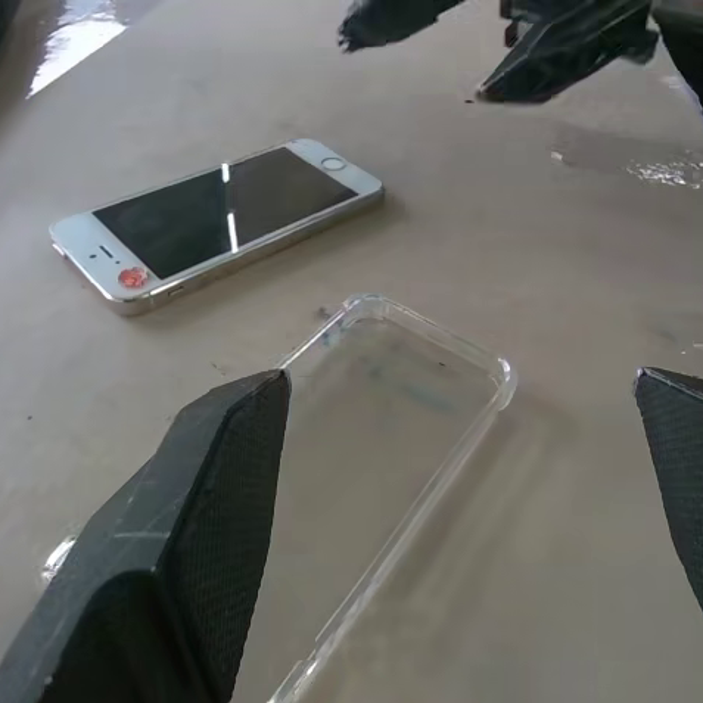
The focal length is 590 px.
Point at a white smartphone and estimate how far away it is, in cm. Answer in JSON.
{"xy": [155, 243], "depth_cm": 21.2}
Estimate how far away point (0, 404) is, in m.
0.163
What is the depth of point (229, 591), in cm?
7.1
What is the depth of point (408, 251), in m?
0.236
